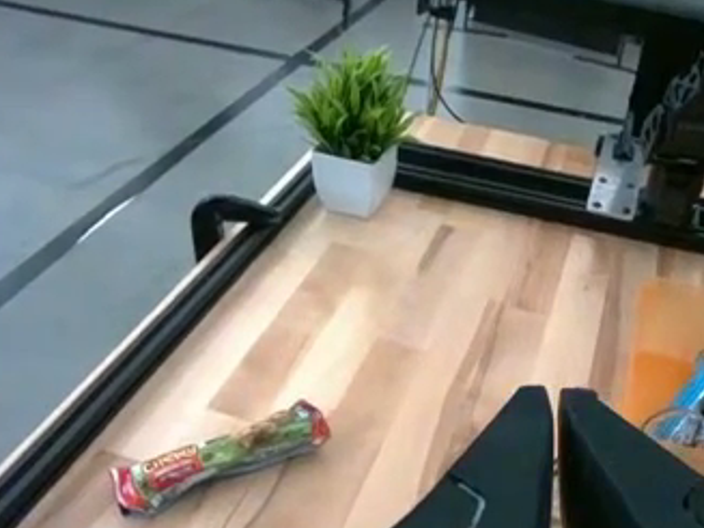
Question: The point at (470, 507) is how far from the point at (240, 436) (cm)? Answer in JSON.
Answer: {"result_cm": 42.1}

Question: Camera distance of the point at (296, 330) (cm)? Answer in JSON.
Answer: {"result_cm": 58.5}

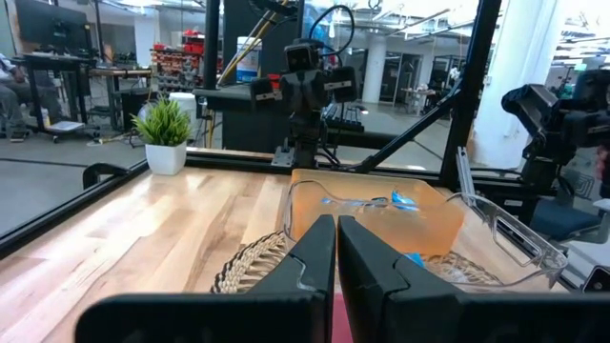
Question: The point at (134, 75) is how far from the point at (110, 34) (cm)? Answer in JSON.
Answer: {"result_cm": 55.9}

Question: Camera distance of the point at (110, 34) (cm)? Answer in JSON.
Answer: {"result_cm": 341.5}

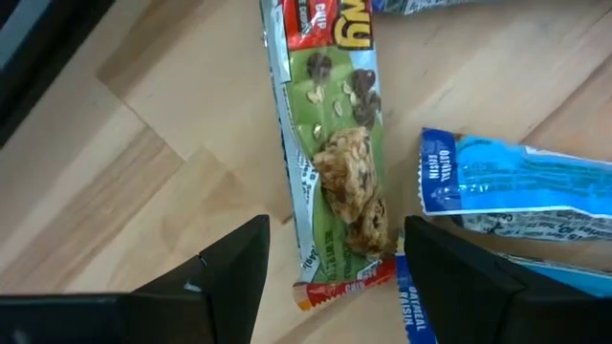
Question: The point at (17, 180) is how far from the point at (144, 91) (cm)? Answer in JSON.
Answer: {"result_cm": 6.5}

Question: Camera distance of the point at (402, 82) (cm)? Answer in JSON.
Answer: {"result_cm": 10.6}

